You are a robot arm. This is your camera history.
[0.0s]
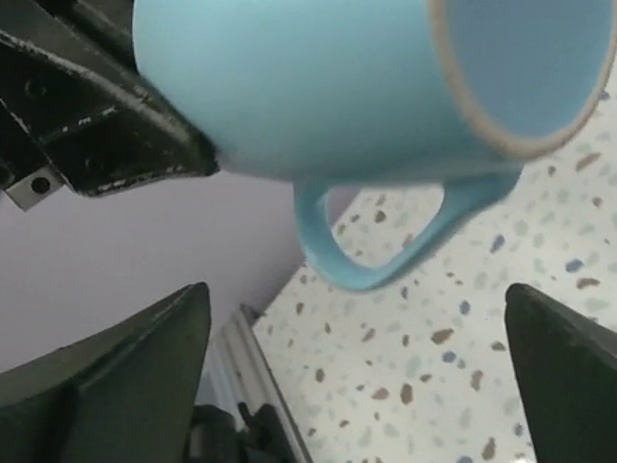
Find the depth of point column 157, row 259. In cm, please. 76.3 cm.
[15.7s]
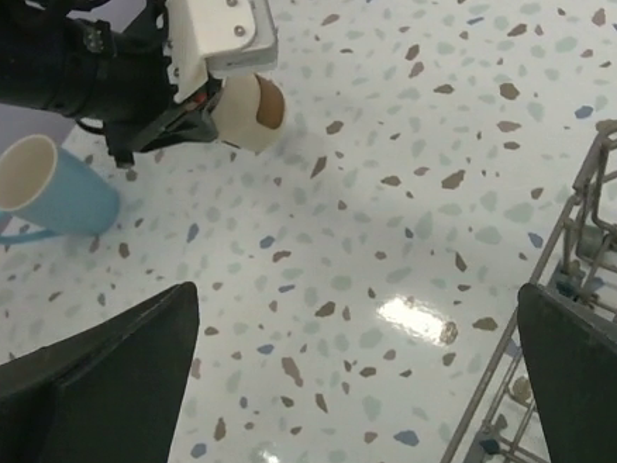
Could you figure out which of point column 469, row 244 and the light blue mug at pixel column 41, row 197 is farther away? The light blue mug at pixel column 41, row 197.
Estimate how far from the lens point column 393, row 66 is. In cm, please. 56.3 cm.
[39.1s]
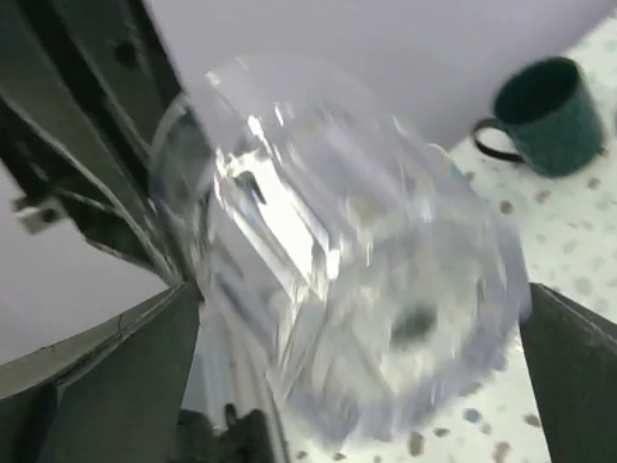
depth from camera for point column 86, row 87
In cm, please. 18.1 cm.
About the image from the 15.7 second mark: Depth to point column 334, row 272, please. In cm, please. 50.4 cm.
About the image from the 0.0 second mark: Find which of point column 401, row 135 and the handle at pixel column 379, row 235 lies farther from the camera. The handle at pixel column 379, row 235.
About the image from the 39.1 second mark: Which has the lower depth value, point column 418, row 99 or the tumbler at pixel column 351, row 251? The tumbler at pixel column 351, row 251.
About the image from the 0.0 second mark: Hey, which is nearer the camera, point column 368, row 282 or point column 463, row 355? Point column 368, row 282.
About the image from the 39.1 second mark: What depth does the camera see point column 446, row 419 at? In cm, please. 47.1 cm.
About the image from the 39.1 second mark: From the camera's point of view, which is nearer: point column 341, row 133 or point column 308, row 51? Point column 341, row 133.
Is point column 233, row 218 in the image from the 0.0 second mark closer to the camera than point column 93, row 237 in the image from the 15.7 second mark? No.
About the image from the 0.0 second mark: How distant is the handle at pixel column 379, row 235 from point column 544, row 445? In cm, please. 58.0 cm.
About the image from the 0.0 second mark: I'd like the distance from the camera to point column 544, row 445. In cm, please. 11.3 cm.
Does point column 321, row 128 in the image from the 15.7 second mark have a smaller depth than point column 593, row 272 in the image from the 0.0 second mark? No.
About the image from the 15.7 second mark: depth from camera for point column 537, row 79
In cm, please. 49.5 cm.
